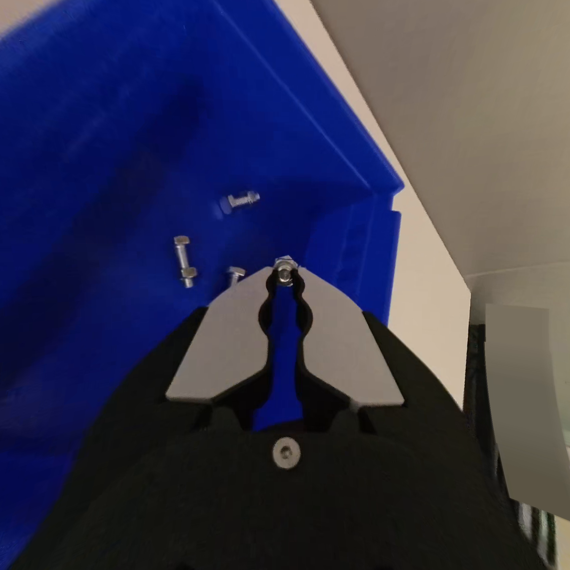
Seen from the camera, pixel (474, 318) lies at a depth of 721 millimetres.
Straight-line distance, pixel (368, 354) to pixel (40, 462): 180 millimetres.
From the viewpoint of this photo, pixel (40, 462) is 127 millimetres away.
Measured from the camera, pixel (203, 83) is 187 millimetres away.
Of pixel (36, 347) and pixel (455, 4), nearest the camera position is pixel (36, 347).
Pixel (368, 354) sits 74 millimetres from the camera.
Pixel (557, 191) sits 403 millimetres from the camera.
